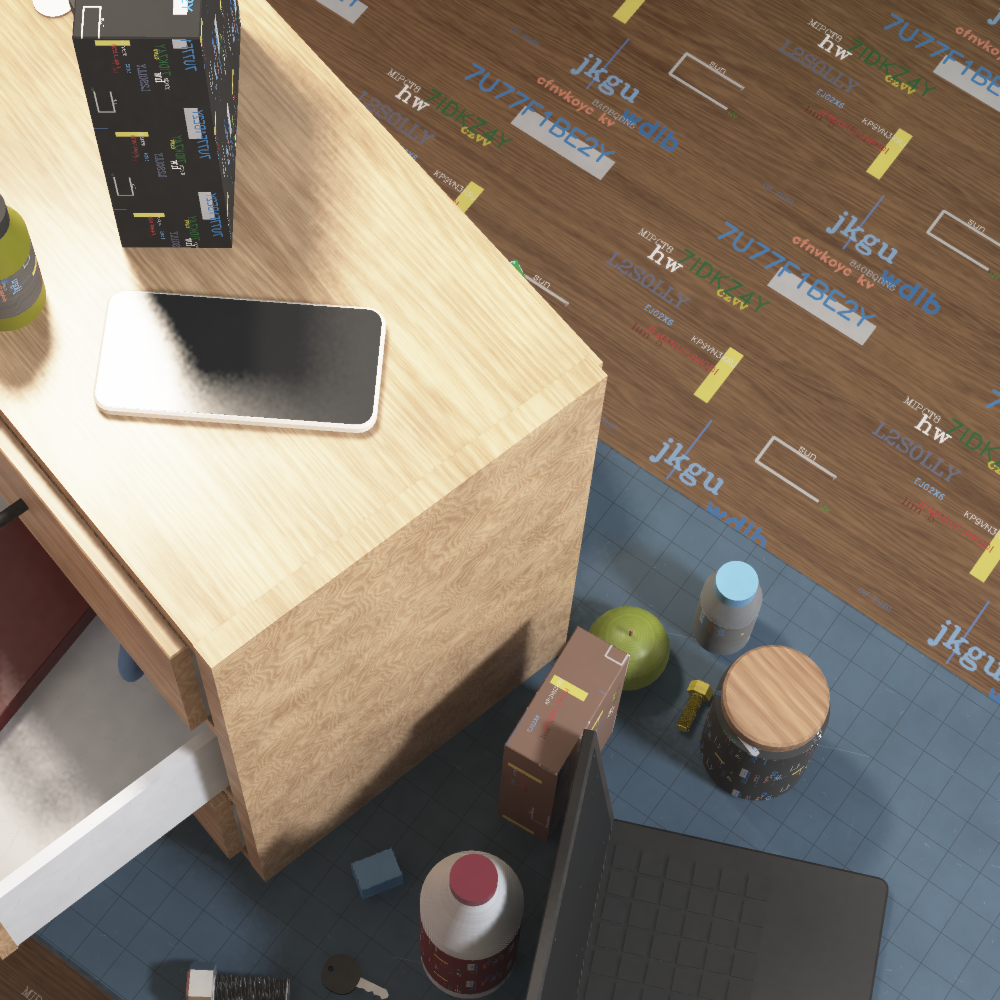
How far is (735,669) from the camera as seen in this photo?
159.3cm

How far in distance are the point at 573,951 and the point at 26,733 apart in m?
0.385

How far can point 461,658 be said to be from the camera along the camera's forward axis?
61.19 inches

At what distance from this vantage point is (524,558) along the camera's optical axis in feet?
4.846

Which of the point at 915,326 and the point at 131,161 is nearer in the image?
the point at 131,161

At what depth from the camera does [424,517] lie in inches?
50.67

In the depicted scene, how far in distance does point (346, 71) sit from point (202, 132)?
1.718 metres

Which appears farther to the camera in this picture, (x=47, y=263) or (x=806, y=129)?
(x=806, y=129)

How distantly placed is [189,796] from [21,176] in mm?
399

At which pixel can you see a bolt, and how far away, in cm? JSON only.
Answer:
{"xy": [232, 986], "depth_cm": 159.9}

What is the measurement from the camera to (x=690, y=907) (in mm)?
1639

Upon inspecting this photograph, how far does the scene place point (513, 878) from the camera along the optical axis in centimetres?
150.6

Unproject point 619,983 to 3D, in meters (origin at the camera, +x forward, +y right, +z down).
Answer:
(1.617, 0.082, 0.332)

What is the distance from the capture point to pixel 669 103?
290.7cm

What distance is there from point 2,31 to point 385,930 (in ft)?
2.176

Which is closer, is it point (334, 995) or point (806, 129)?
point (334, 995)

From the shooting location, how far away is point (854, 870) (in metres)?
1.666

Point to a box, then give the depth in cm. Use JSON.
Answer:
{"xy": [164, 114], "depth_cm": 121.3}

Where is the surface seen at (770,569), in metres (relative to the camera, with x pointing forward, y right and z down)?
(1.757, 0.202, 0.052)
